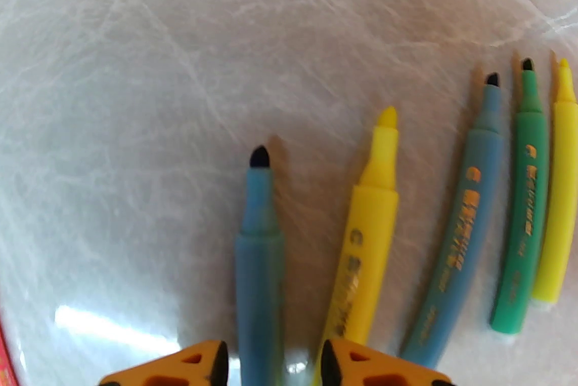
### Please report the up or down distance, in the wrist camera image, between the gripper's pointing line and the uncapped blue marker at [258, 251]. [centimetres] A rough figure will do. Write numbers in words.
two centimetres up

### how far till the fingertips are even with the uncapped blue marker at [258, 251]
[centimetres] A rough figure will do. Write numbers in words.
two centimetres

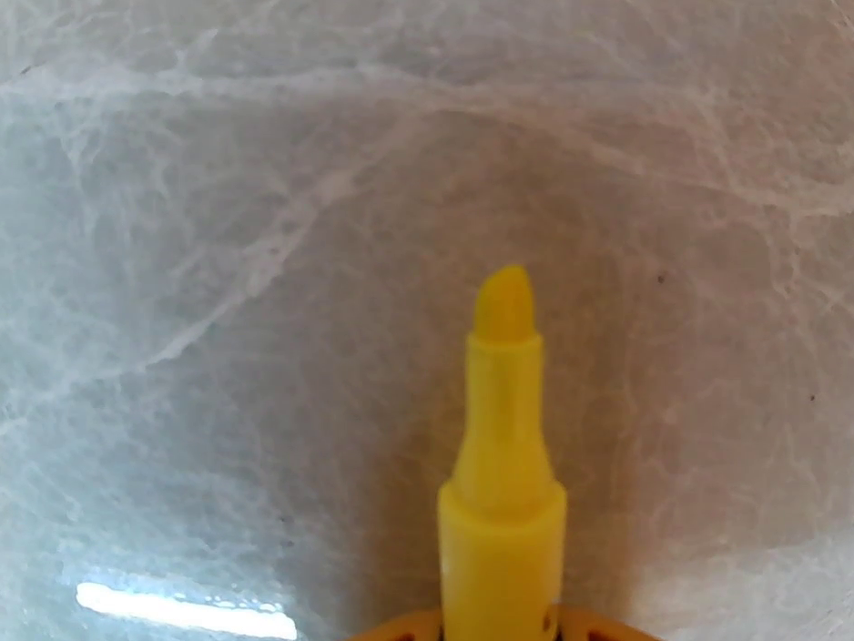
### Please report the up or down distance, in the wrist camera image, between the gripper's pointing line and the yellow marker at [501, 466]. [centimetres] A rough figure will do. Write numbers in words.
four centimetres up

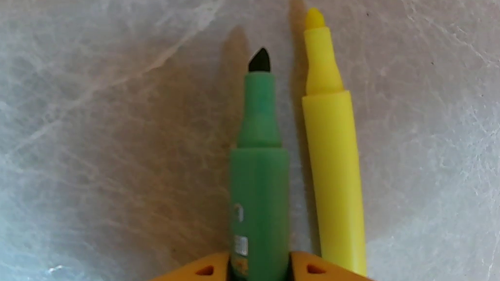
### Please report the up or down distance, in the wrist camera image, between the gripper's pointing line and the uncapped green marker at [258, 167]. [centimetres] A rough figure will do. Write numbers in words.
three centimetres up

